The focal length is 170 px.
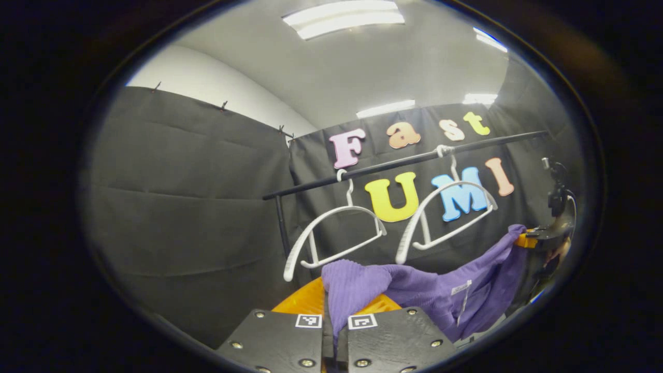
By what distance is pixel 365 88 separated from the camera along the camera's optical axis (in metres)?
2.26

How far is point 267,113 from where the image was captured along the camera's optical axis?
176.1 cm

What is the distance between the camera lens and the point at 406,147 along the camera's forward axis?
4.050 feet

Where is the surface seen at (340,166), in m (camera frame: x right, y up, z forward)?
(0.082, 0.224, 1.419)

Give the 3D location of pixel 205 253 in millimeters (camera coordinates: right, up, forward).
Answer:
(-702, -408, 660)

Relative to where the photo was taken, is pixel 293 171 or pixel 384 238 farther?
pixel 293 171

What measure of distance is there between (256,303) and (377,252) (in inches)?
37.26

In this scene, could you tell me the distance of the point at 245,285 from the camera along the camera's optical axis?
774mm

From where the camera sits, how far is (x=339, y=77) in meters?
2.01

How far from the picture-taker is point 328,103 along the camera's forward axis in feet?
8.62

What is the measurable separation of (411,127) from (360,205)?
2.961 ft

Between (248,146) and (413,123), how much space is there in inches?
57.64

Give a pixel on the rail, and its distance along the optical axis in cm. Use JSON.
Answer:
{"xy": [403, 162], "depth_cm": 38.0}

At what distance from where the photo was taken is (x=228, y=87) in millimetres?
1257

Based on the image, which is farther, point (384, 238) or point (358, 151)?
point (358, 151)

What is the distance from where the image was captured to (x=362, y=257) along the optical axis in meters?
1.09

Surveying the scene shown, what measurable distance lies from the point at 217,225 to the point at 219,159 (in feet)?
1.66

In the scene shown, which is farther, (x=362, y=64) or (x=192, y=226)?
(x=362, y=64)

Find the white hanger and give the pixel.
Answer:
(446, 212)
